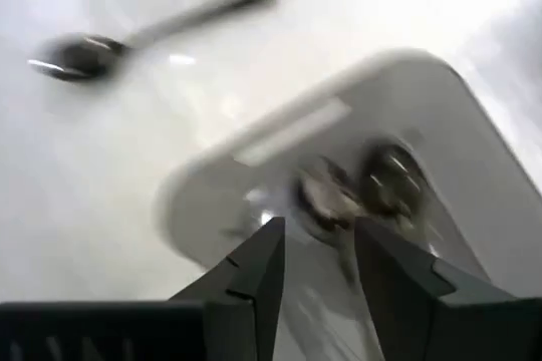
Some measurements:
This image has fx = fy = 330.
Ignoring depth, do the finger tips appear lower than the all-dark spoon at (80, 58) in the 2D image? Yes.
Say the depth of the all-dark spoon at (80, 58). 237 mm.
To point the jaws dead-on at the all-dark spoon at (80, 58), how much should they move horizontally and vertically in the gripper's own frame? 170 mm to the left; 56 mm up.
